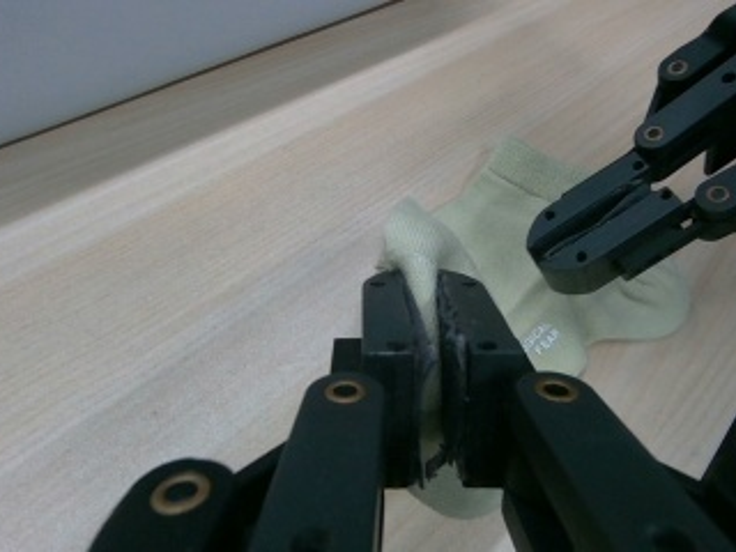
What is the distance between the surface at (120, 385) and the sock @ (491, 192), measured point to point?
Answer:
roughly 16 cm
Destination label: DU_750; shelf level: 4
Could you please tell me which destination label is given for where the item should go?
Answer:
The destination label is DU_750.
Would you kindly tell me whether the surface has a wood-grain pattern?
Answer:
Yes, it does.
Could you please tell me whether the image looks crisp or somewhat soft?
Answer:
Somewhat soft
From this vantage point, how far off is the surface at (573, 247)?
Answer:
Depth: 14 cm.
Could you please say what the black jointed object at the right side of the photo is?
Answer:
A robotic gripper
